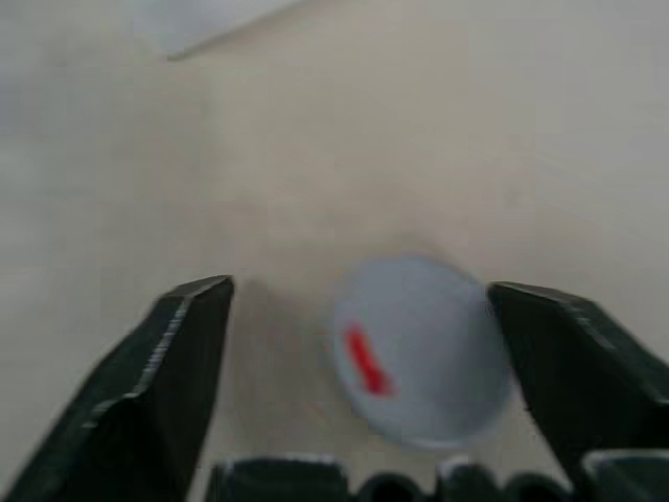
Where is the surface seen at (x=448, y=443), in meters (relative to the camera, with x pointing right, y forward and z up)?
(0.026, 0.087, -0.041)

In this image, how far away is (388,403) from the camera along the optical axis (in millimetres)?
89

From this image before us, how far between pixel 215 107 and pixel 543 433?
0.410 feet

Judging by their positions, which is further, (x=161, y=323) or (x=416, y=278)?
(x=416, y=278)

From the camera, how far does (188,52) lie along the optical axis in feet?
0.466

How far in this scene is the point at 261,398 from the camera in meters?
0.094

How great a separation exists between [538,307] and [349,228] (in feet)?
0.180

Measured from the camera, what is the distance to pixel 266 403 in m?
0.093

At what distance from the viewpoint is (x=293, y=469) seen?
0.058 m

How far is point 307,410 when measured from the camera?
0.093m

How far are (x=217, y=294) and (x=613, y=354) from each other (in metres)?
0.071

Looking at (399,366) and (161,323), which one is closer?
(161,323)

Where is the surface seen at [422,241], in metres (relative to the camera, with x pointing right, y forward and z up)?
(0.027, 0.117, 0.003)

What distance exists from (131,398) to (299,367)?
4.6 cm

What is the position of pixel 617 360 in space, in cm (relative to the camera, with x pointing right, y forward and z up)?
(4.4, 6.2, -1.7)

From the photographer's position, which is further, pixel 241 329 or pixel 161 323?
pixel 241 329

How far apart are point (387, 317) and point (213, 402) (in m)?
0.042

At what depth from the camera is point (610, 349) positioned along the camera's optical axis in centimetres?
6.3

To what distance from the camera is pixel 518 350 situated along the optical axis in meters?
0.084

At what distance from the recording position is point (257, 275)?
0.110 m

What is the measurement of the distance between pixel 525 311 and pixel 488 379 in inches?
0.78
